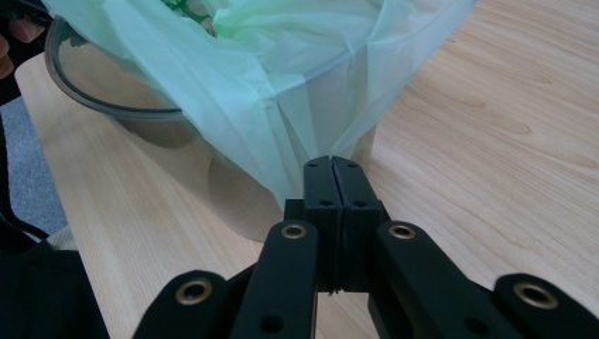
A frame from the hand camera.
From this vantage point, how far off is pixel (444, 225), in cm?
22.3 centimetres.
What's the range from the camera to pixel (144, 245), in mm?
250 millimetres.
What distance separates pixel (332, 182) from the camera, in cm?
9.4 centimetres.
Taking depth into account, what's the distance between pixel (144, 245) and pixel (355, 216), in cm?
22.7 centimetres.
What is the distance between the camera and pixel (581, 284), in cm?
19.1 centimetres.
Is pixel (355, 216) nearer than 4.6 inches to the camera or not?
Yes.
